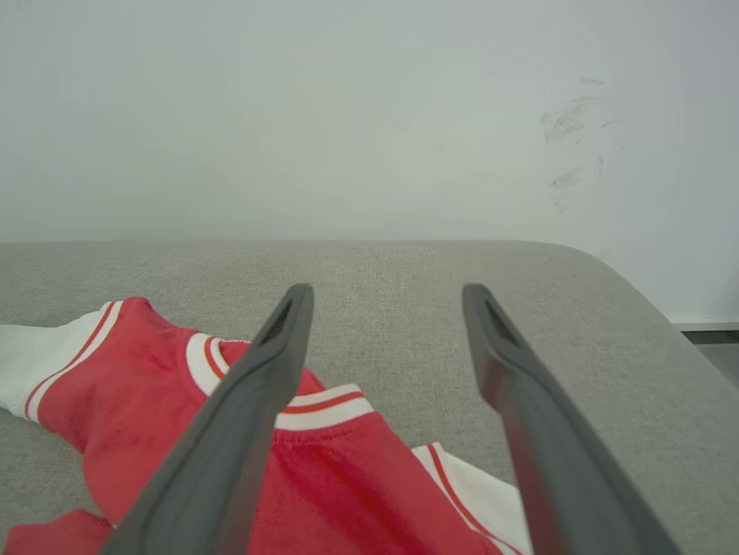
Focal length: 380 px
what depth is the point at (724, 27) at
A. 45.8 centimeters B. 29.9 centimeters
A

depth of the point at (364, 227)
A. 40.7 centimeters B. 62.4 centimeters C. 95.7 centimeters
B

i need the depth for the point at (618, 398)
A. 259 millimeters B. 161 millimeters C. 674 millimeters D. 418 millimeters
A

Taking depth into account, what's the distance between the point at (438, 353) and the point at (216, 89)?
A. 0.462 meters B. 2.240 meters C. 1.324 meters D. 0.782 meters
A

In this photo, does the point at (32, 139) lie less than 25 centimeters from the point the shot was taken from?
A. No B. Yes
A

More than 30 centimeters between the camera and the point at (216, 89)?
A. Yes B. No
A

